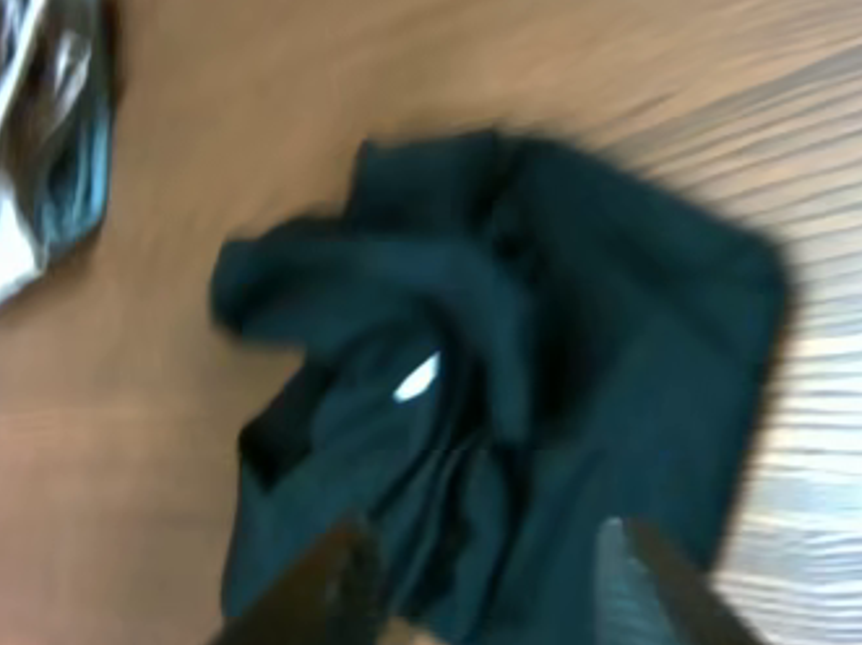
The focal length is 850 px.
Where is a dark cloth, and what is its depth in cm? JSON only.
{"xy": [558, 263], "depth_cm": 38.7}
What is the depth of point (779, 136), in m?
0.36
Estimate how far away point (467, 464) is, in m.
0.35
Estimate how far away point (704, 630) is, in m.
0.07
